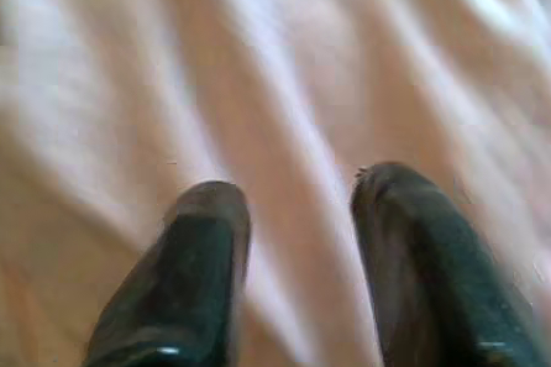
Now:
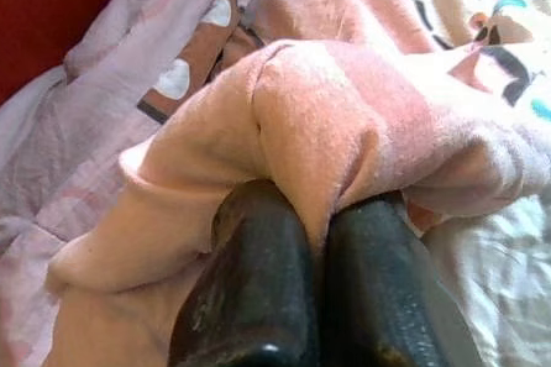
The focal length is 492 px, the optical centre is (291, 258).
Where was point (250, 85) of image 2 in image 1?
moved
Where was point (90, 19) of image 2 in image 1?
out of view
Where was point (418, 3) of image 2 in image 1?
out of view
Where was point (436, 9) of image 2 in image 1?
out of view
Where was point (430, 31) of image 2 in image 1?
out of view
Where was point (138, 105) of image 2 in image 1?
out of view
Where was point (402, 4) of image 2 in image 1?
out of view
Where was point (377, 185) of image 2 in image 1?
moved
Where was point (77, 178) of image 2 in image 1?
out of view
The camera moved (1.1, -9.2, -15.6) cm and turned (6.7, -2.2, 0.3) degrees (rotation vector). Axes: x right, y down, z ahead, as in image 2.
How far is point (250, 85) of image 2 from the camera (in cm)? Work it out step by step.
Match in image 1: it moved, so can't triangulate
Estimated depth ≈ 8.1 cm
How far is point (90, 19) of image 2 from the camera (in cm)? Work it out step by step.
Match in image 1: out of view, so can't triangulate
Estimated depth ≈ 48.9 cm
